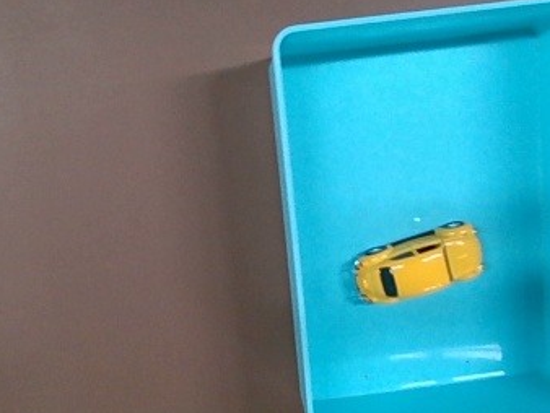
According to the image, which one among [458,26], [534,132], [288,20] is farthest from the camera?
[534,132]

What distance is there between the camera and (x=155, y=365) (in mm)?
539

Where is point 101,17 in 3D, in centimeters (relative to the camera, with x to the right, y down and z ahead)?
(-13.9, -15.2, 49.5)

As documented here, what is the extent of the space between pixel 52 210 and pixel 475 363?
0.394m

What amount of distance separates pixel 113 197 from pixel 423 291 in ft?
0.879

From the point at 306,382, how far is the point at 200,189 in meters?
0.178

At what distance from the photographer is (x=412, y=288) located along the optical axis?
0.528 metres

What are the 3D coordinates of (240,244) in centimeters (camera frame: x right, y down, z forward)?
(-3.1, 3.3, 53.6)

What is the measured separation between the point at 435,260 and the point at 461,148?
99 millimetres

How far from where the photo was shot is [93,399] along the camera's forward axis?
1.755 ft

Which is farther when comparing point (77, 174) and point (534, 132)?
point (534, 132)

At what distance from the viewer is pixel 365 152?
0.539m

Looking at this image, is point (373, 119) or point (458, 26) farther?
point (373, 119)

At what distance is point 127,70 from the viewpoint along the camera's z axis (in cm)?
50.4

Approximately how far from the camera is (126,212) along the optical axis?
51.8 cm

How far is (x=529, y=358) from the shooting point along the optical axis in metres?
0.583

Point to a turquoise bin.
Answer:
(293, 241)

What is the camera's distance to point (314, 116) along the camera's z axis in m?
0.529

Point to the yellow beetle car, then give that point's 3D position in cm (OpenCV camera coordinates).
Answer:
(419, 265), at (11.6, 4.9, 52.6)
